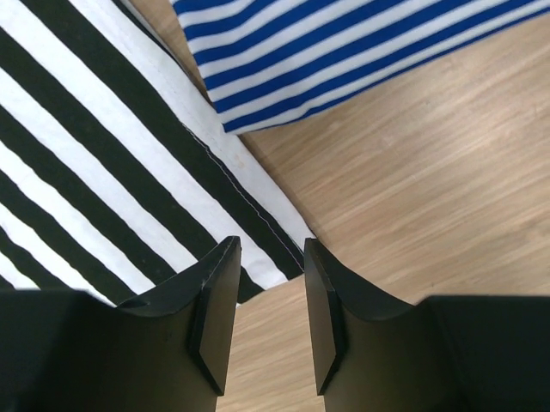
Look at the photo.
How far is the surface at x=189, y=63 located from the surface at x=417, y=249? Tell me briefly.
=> Looks like 15.2 centimeters.
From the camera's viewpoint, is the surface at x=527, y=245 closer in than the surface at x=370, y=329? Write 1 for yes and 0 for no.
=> 0
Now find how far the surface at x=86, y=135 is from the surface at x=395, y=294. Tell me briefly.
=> The distance is about 19.7 centimeters.
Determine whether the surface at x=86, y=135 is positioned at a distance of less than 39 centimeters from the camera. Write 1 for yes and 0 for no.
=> 1
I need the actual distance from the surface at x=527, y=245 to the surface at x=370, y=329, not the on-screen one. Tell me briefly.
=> Straight line: 16.5 centimeters.
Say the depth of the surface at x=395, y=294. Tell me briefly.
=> Somewhere near 18.9 centimeters.
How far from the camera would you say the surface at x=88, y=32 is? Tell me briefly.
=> It's roughly 16.8 centimeters from the lens.
